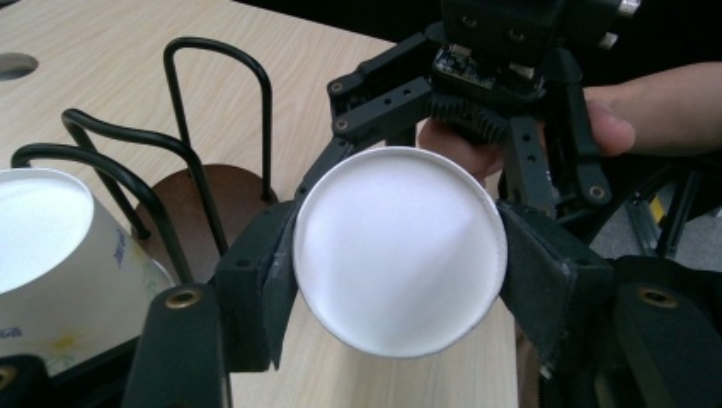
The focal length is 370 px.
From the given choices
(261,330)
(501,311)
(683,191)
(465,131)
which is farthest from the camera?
(683,191)

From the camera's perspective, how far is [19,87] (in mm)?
346

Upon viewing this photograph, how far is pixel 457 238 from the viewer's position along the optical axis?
9.0 cm

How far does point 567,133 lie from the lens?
15.2 cm

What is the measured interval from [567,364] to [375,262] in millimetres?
45

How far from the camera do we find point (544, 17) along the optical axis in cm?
13.7

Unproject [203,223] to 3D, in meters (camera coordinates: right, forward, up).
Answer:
(-0.118, 0.276, -0.014)

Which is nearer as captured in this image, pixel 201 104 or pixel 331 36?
pixel 201 104

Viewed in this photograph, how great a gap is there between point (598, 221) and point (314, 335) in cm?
41.6

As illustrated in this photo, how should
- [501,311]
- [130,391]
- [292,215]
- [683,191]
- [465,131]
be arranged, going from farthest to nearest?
[683,191]
[501,311]
[465,131]
[292,215]
[130,391]

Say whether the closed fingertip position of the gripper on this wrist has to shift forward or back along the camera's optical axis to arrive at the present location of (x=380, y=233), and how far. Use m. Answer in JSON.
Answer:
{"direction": "back", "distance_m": 0.023}

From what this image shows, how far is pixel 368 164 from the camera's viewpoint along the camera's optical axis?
9.2 cm

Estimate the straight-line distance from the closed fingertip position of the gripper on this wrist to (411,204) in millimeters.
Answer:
24

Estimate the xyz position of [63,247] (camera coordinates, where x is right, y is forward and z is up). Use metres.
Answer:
(-0.098, 0.120, -0.014)

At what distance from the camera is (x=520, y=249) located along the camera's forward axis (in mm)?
86

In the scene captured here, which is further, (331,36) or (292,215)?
(331,36)

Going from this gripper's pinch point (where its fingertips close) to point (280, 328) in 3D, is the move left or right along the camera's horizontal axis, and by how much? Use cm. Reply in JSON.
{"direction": "left", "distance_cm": 2.7}

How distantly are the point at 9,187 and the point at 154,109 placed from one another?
0.252 meters

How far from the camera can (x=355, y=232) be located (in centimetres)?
9.0

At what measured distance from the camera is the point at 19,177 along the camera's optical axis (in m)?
0.135

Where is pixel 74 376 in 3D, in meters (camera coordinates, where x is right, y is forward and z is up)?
(-0.048, 0.061, -0.029)

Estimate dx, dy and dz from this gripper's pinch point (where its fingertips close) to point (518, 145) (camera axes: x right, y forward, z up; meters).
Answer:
(0.055, 0.038, 0.032)

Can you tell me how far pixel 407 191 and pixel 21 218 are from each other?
132mm

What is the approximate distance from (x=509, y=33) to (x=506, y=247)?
0.103 m

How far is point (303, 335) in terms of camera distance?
247mm

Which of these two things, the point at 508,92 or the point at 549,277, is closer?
the point at 549,277

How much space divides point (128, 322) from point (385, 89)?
6.13 inches
